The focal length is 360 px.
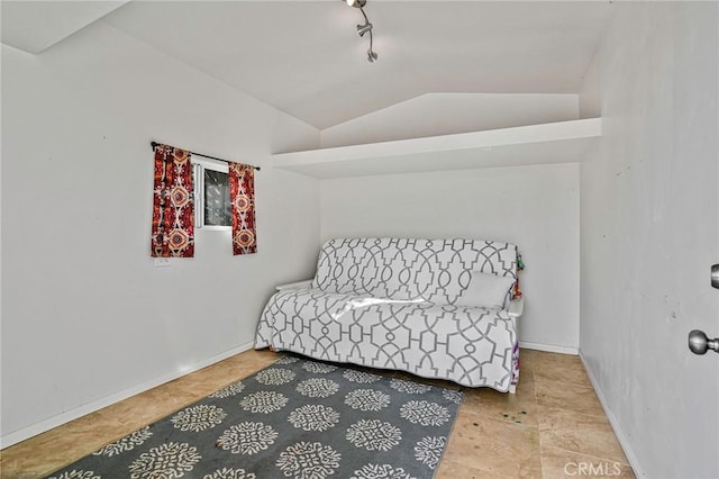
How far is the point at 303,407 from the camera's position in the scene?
2.30 meters

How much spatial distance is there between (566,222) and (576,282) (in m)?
0.58

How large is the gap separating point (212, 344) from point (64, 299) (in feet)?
3.97

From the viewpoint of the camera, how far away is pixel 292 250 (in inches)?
158

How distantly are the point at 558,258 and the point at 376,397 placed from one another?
226 cm

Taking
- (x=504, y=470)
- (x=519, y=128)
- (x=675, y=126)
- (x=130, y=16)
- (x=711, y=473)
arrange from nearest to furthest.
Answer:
1. (x=711, y=473)
2. (x=675, y=126)
3. (x=504, y=470)
4. (x=130, y=16)
5. (x=519, y=128)

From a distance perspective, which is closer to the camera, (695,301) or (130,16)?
(695,301)

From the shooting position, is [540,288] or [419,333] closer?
[419,333]

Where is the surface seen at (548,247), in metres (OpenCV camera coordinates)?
(1.85, 0.08, 3.52)

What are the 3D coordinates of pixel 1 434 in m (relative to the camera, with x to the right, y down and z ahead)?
(-1.86, 1.01, 1.87)

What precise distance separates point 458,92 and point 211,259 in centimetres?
291

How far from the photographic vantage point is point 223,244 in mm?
3150

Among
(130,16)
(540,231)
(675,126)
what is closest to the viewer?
(675,126)

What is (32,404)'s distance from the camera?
1979mm

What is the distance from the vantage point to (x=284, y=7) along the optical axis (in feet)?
7.39

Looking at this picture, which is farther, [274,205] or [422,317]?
[274,205]

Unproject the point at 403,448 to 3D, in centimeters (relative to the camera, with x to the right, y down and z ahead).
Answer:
(23, 108, 187)

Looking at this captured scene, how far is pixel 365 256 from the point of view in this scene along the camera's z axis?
12.6 ft

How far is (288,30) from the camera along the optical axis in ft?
8.18

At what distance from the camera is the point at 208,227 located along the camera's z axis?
301cm

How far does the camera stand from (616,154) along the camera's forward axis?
203cm

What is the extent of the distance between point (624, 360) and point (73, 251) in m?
3.14

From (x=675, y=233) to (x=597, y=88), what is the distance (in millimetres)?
1733
